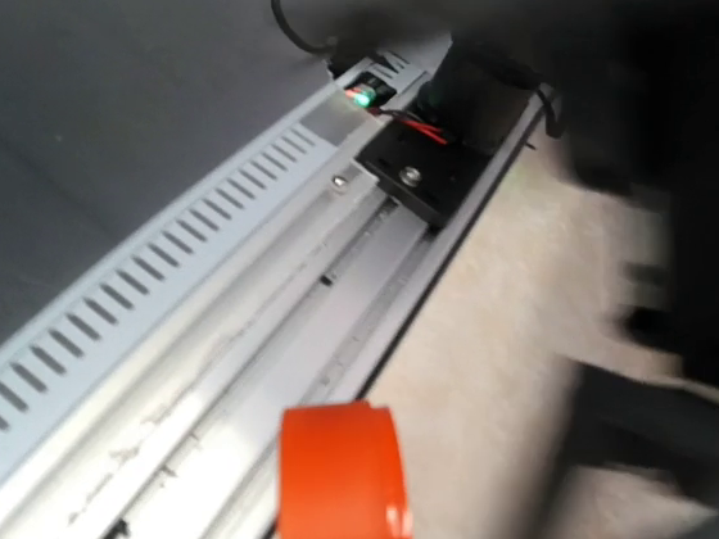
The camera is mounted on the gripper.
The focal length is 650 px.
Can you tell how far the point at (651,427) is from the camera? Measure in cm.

About 13.5 cm from the camera.

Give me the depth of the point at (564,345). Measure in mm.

Roughly 377 mm from the viewpoint.

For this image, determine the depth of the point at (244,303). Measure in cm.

It's about 30.3 cm away.

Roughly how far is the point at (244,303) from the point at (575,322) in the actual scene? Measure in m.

Estimated: 0.208 m.

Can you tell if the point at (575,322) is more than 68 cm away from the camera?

No.

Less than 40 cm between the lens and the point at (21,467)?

Yes.

